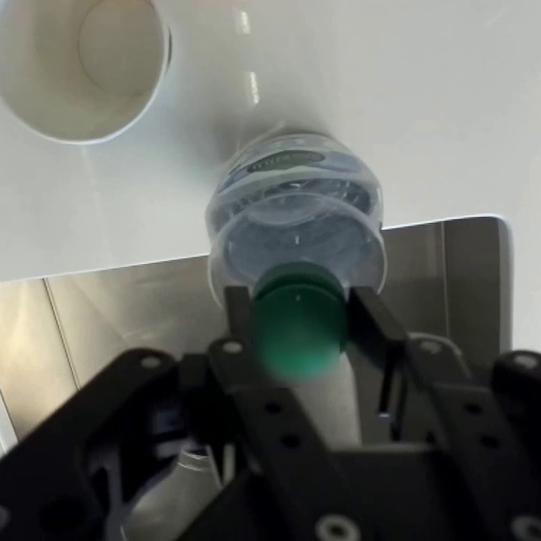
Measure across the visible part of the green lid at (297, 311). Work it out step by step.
Actual size ~ 3.5 cm
Opposite edges: (292, 263), (305, 377)
Size in the image = sqrt((305 - 292)**2 + (377 - 263)**2) = 115 px
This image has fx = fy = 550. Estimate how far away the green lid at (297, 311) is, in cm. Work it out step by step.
Depth = focal length * actual size / size in the image = 550 * 3.5 / 115 = 16.7 cm
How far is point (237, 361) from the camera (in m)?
0.121
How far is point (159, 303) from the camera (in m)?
0.622
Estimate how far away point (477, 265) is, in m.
0.442
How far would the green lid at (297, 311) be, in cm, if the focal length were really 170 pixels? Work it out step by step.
Depth = focal length * actual size / size in the image = 170 * 3.5 / 115 = 5.2 cm
